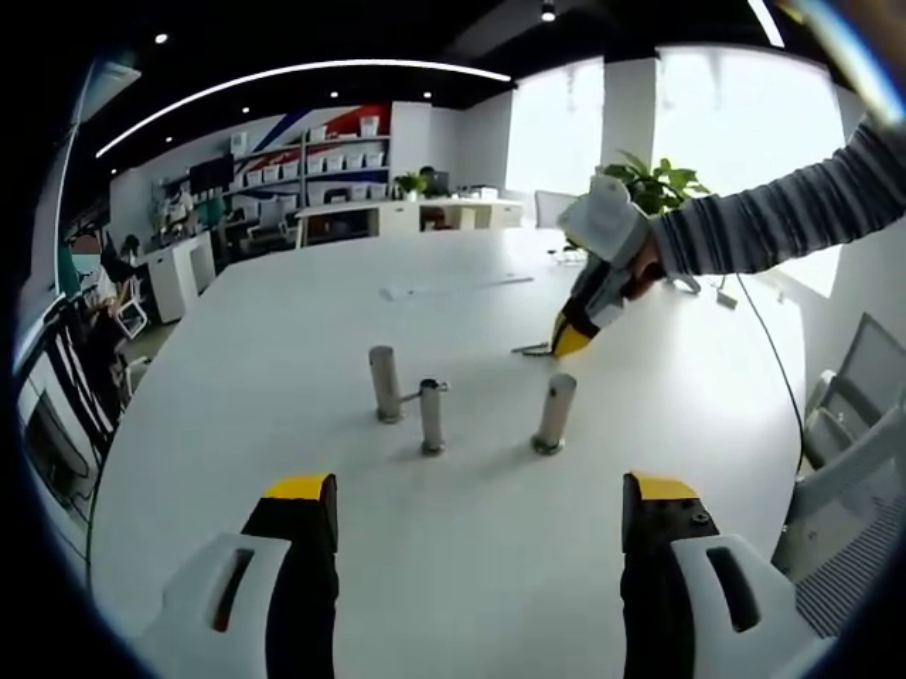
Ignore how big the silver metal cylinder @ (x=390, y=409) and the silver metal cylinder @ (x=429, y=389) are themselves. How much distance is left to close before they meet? 0.037 meters
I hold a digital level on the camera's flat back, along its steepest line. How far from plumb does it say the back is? 30°
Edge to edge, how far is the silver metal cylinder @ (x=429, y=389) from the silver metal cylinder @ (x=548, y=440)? 0.068 meters
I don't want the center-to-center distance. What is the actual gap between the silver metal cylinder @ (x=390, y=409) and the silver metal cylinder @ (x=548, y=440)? 0.107 meters
